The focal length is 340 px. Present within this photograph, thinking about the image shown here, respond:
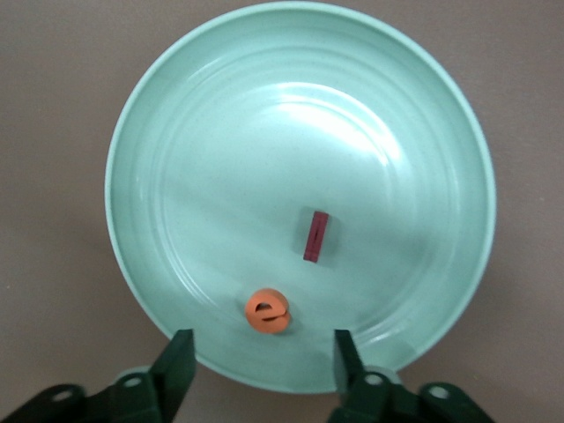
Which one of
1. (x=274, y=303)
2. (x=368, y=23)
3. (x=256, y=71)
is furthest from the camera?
(x=274, y=303)

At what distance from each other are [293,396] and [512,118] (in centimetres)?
20.2

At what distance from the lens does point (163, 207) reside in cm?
19.7

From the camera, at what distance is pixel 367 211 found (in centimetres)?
18.0

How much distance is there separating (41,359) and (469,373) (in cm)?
29.2

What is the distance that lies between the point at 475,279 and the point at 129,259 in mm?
181

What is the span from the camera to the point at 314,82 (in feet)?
0.565

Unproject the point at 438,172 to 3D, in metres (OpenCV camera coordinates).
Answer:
(0.075, -0.021, 0.166)

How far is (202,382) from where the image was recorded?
229 millimetres

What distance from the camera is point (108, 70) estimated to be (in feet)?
0.660

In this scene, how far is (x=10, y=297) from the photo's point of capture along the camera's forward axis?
24.6 centimetres

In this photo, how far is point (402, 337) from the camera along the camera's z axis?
17.7 centimetres

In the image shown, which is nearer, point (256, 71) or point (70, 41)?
point (256, 71)

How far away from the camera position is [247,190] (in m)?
0.190

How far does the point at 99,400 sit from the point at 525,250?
202mm

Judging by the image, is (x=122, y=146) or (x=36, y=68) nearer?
(x=122, y=146)

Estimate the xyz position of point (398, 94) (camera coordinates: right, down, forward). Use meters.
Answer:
(0.055, -0.058, 0.163)

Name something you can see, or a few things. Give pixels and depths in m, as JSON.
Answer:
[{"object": "green plate", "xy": [176, 133], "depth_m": 0.186}]
